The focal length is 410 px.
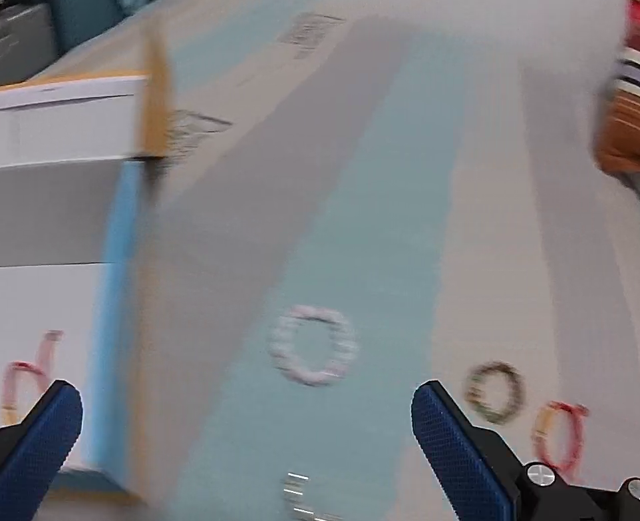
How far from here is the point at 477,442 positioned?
0.268ft

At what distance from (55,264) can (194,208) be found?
0.517 feet

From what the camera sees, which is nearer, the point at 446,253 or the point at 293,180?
the point at 446,253

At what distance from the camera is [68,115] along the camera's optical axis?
16.97 inches

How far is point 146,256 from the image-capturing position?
362 millimetres

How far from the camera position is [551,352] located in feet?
1.186

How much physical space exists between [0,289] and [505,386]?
1.546 feet

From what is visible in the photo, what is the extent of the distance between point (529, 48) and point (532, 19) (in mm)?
86

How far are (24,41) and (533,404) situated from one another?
42.87 inches

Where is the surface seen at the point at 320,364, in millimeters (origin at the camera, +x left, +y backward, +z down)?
(-2, -313, 81)

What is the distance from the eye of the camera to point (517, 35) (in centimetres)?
90.0

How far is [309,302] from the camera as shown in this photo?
1.165 feet

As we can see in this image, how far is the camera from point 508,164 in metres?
0.612

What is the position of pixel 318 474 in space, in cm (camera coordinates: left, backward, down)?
(-0.3, -25.7, 14.7)

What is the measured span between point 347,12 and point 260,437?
40.79 inches

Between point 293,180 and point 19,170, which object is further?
point 293,180

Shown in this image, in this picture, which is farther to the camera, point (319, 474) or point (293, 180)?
point (293, 180)

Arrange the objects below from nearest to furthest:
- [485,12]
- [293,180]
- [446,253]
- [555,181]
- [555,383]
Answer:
[555,383] < [446,253] < [293,180] < [555,181] < [485,12]

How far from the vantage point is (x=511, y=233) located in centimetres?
48.8

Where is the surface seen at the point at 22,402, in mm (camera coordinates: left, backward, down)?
(223, -239, 110)

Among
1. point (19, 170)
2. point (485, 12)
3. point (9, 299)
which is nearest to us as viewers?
point (19, 170)

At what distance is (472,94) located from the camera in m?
0.758

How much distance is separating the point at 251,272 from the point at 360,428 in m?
0.168
